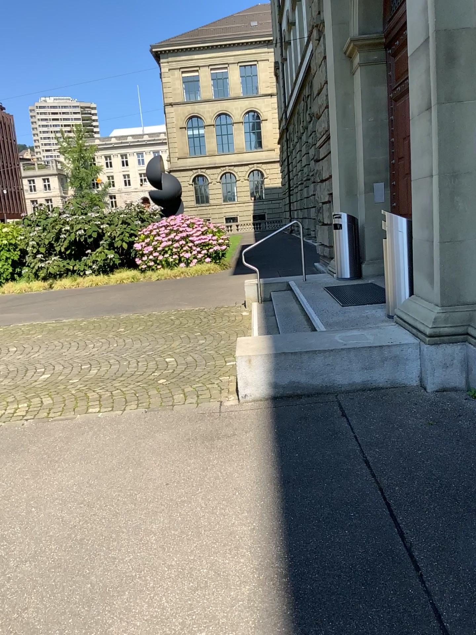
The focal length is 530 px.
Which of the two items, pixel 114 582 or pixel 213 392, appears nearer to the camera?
pixel 114 582

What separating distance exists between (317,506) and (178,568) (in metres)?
0.79

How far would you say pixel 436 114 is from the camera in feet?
13.2

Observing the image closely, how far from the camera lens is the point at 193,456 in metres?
3.50

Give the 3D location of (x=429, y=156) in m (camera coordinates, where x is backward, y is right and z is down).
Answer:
(-4.20, 1.52, -1.22)

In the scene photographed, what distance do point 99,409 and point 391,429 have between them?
2591mm

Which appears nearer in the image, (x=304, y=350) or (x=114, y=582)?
(x=114, y=582)

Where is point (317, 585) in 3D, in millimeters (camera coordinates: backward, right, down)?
(-2201, 335, 1143)

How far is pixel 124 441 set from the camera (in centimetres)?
383

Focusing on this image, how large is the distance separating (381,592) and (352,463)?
3.50 feet

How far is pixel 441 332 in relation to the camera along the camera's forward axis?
413cm

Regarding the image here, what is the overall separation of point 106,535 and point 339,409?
1.97 meters

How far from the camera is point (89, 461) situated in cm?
355

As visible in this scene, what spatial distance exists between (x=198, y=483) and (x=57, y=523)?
804 mm

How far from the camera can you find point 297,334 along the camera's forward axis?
15.1ft

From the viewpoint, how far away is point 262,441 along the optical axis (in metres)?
3.60

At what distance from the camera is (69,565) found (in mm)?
2488

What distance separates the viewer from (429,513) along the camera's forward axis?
2602 mm

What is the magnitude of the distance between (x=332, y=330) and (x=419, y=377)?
3.03 ft

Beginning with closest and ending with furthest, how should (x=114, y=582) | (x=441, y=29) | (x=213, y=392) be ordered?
1. (x=114, y=582)
2. (x=441, y=29)
3. (x=213, y=392)

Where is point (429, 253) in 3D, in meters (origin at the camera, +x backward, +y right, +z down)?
(-4.29, 1.56, -0.47)

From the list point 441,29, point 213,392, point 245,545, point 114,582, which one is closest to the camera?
point 114,582
